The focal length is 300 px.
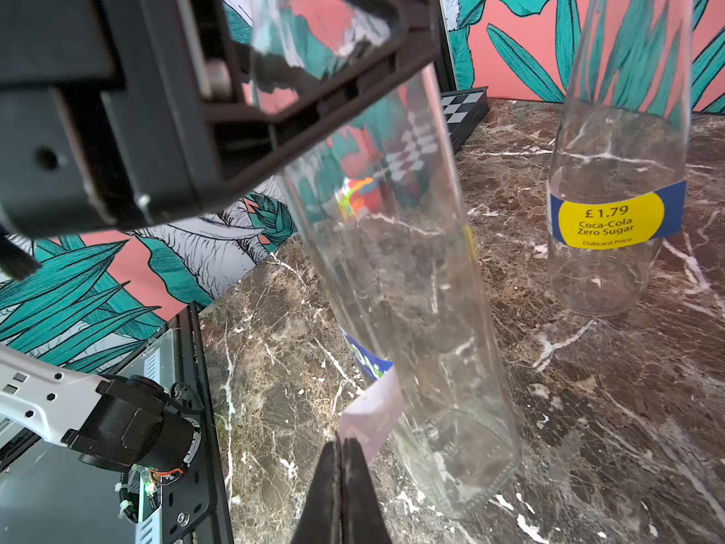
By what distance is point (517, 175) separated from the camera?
1.522ft

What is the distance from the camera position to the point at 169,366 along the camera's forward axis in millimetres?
525

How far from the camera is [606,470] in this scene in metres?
0.239

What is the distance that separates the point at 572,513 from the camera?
23.1 centimetres

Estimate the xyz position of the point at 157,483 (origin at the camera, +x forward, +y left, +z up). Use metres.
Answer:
(0.376, 0.274, -0.263)

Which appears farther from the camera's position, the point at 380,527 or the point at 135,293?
the point at 135,293

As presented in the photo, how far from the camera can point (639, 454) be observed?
23.8 centimetres

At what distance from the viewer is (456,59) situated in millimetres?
674

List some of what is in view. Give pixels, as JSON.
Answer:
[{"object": "label", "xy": [369, 404]}, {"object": "tilted bottle", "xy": [401, 282]}]

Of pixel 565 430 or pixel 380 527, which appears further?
pixel 565 430

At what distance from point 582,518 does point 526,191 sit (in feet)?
1.142

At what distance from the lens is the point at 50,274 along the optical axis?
0.482 meters

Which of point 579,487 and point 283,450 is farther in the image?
point 283,450

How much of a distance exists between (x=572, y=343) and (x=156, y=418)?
43.8 cm

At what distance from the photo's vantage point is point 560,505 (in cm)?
23.6

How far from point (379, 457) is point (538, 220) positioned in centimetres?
32.4

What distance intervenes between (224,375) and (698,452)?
0.508m

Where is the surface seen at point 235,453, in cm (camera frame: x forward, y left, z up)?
(36.8, 16.1, -21.4)
